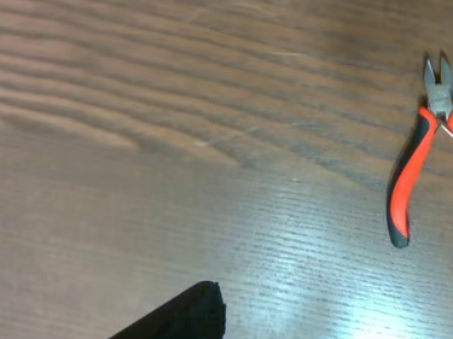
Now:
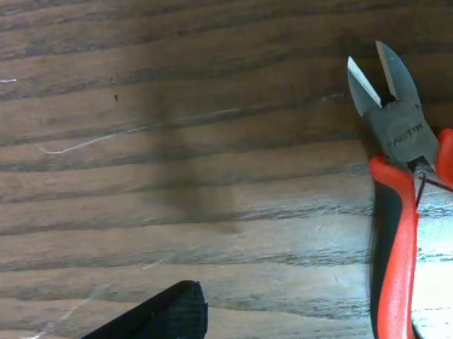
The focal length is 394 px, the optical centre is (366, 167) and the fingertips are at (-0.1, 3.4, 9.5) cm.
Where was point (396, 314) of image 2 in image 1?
[404, 192]
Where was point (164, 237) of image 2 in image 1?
[303, 112]
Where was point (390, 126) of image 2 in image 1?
[435, 93]
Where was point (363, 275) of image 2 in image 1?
[391, 167]
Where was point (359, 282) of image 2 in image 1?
[387, 171]
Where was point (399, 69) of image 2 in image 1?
[447, 70]
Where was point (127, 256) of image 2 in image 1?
[279, 116]
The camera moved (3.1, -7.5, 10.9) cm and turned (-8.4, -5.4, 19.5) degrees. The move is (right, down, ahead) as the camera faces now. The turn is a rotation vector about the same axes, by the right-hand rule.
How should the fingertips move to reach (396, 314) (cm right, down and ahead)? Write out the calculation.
Same point in image 1: (404, 192)
Lens distortion: small
Without the rotation = (404, 192) rotated by (8.4, 5.4, -19.5) degrees = (438, 114)
Shift in y = 114 - 314 = -200 px
Pixels from centre = 114 - 167 = -53 px
Depth = (focal length × move down - pixels from centre × move ahead) / shift = (394 × (-7.5) - (-53) × 10.9) / (-200) = (-2955 - (-577.7)) / (-200) = -2377.3 / (-200) = 11.9 cm
Right of the camera = (x - centre x) × depth / focal length = (396 - 366) × 11.9 / 394 = 0.9 cm
Down from the camera = (y - centre y) × depth / focal length = (314 - 167) × 11.9 / 394 = 4.4 cm
Offset = (right, down, depth) - fingertips = (0.9, 4.4, 11.9) - (-0.1, 3.4, 9.5) = (1.0, 1.0, 2.4) cm
Is that point where the fingertips would close? no
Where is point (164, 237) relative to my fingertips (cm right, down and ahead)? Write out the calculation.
Same point in image 1: (303, 112)
Lens distortion: small
Without the rotation = (303, 112) rotated by (8.4, 5.4, -19.5) degrees = (314, 72)
Shift in y = 72 - 237 = -165 px
Pixels from centre = 72 - 167 = -95 px
Depth = (focal length × move down - pixels from centre × move ahead) / shift = (394 × (-7.5) - (-95) × 10.9) / (-165) = (-2955 - (-1035.5)) / (-165) = -1919.5 / (-165) = 11.6 cm
Right of the camera = (x - centre x) × depth / focal length = (164 - 366) × 11.6 / 394 = -5.9 cm
Down from the camera = (y - centre y) × depth / focal length = (237 - 167) × 11.6 / 394 = 2.1 cm
Offset = (right, down, depth) - fingertips = (-5.9, 2.1, 11.6) - (-0.1, 3.4, 9.5) = (-5.8, -1.3, 2.1) cm
Is that point where the fingertips would close? no
